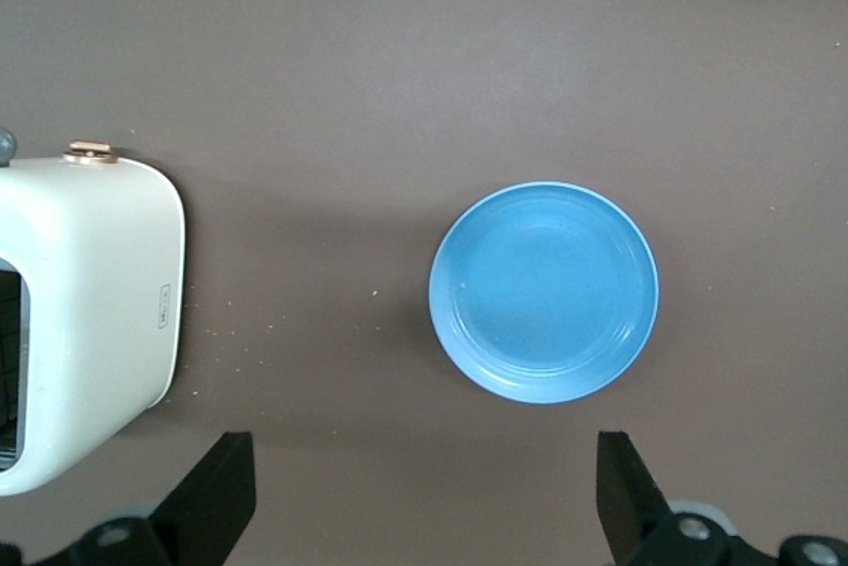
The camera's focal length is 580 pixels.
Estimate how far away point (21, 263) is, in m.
0.363
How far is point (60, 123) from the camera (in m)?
0.513
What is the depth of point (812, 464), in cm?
55.2
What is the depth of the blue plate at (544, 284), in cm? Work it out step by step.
Actual size ~ 19.8 cm
Edges: (430, 292), (658, 292)
Apparent size = 658 - 430 = 228 px
Distance = focal length * actual size / apparent size = 580 * 19.8 / 228 = 50.4 cm
